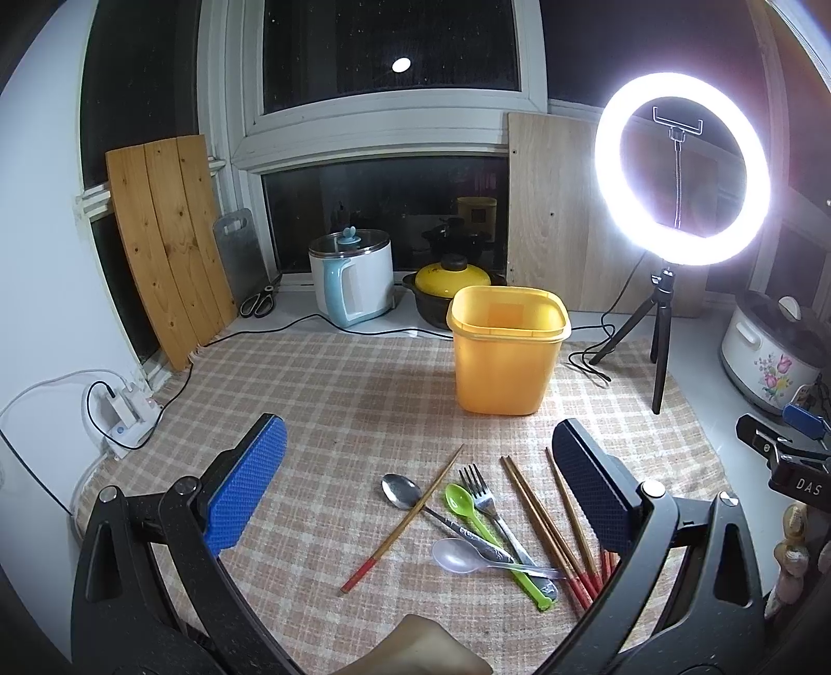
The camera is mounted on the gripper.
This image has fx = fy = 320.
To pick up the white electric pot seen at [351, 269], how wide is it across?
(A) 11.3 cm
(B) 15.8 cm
(B)

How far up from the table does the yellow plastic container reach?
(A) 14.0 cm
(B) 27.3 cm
(A)

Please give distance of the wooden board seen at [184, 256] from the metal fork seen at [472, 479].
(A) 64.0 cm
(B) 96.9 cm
(A)

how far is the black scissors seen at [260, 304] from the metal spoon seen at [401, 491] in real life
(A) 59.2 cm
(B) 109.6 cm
(A)

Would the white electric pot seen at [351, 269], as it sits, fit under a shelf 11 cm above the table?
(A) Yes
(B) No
(B)

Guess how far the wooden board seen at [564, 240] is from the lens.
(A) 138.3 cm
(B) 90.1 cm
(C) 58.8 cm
(C)

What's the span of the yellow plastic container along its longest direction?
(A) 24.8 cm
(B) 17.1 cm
(B)

